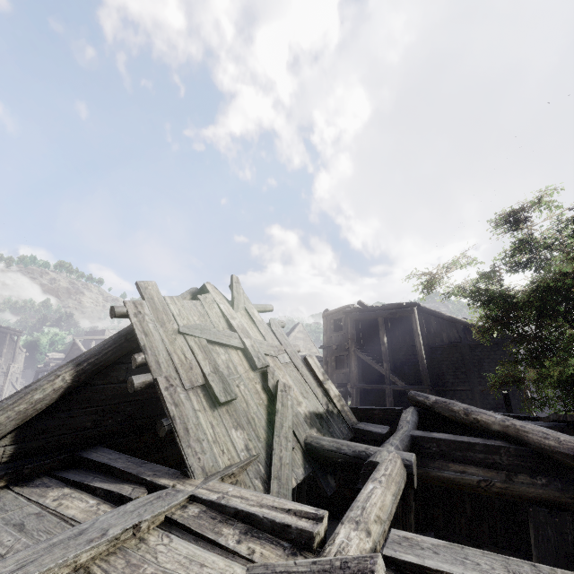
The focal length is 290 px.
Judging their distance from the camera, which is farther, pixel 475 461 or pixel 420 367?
pixel 420 367

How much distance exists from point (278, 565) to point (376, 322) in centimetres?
2205

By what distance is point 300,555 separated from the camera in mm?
2453

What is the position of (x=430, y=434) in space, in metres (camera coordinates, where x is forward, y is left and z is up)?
(5.76, -2.87, -2.96)

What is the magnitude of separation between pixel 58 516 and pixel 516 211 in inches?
596

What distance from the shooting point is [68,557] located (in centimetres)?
223

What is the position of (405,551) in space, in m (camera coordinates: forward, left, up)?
(2.26, -0.94, -2.08)

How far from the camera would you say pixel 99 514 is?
3.13 metres

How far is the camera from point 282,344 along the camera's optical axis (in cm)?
693

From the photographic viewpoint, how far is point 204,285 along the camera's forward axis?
693cm

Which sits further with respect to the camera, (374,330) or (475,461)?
(374,330)

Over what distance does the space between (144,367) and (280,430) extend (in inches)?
119

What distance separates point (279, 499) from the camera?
3.12m

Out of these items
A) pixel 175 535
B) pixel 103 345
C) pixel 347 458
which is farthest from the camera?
pixel 103 345

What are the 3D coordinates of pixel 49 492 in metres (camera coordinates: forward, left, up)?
(3.57, 2.95, -2.56)

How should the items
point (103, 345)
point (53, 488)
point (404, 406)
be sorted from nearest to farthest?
point (53, 488), point (103, 345), point (404, 406)

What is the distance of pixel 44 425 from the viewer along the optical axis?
4316 millimetres

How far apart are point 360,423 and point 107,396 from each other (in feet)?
16.9

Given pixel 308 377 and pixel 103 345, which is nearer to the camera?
pixel 103 345

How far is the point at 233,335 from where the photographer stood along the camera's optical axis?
6.06m

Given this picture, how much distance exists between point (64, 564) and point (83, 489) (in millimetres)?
1765

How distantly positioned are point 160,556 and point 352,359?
64.1 ft

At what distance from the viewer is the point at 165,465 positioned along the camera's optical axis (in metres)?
5.84
